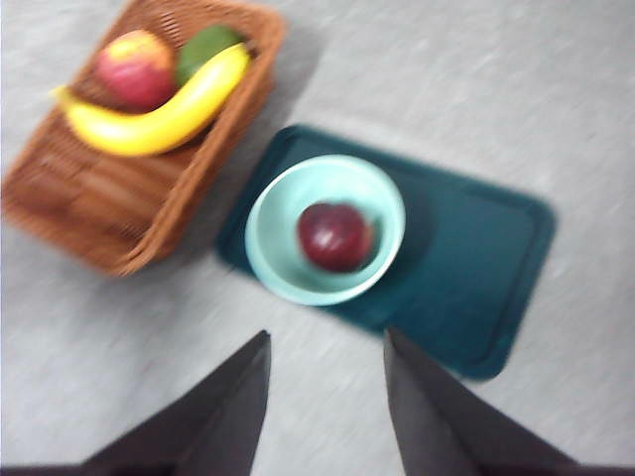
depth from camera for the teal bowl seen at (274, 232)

37.2 centimetres.

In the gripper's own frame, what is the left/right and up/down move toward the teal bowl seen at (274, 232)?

Left by 4.3 centimetres, down by 5.9 centimetres.

